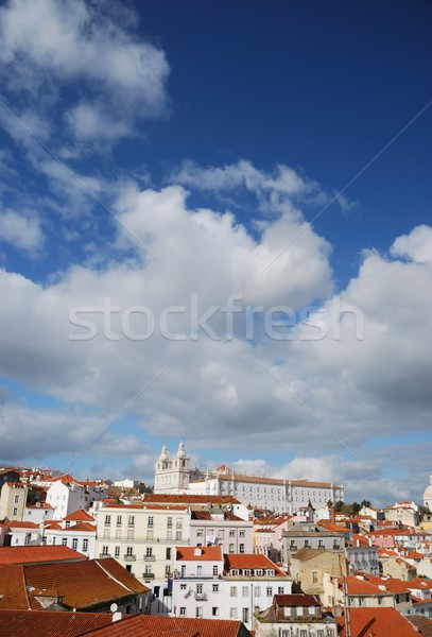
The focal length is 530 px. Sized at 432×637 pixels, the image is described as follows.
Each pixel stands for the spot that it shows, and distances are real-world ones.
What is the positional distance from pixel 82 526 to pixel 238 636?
41736 mm

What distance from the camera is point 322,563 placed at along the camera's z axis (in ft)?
206

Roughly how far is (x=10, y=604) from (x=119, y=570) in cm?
1679

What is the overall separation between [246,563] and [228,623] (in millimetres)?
25365

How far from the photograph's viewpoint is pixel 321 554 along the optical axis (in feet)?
208

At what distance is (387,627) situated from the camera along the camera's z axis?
147 feet

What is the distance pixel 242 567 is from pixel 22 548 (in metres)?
22.0

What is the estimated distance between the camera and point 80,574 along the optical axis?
4116 cm

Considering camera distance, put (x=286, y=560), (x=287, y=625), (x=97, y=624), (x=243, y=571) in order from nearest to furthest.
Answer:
(x=97, y=624)
(x=287, y=625)
(x=243, y=571)
(x=286, y=560)

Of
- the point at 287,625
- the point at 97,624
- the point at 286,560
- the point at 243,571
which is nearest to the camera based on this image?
the point at 97,624

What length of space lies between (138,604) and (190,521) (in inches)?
768

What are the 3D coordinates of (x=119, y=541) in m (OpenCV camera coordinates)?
(-11.10, 25.68, 61.09)

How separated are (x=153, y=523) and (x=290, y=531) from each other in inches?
808

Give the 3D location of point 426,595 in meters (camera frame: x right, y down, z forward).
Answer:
(24.73, 32.54, 62.56)

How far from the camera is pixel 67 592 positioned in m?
36.7

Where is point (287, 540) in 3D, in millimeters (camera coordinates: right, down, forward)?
(9549, 29858, 71375)

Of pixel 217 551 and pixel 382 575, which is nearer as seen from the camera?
pixel 217 551

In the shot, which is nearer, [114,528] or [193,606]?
[193,606]

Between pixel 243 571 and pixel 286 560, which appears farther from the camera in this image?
pixel 286 560

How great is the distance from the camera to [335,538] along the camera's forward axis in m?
71.8

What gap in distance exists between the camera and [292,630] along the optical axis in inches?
1773

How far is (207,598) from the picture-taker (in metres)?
51.9

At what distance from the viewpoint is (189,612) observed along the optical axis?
51.4m
